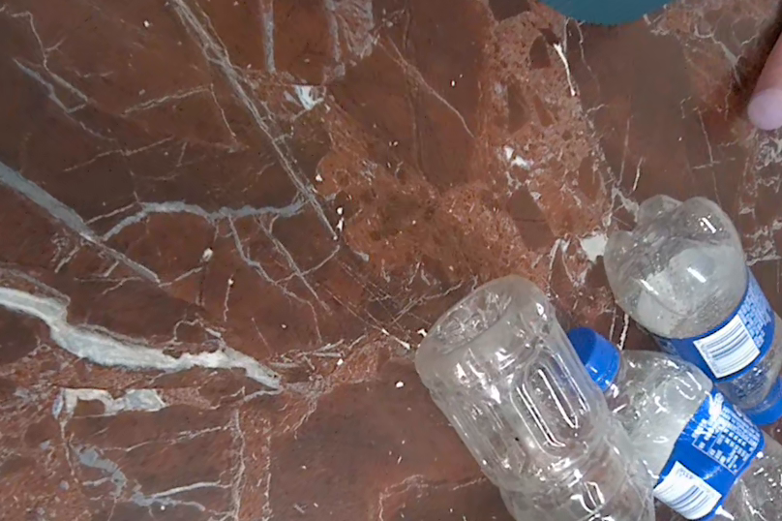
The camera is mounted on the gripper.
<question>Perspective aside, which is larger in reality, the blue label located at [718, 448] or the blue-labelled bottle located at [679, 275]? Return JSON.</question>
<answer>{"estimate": "blue-labelled bottle"}</answer>
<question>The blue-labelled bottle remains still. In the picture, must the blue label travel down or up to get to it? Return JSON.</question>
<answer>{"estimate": "up"}</answer>
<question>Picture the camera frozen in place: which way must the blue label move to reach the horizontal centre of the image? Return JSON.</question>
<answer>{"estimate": "left"}</answer>
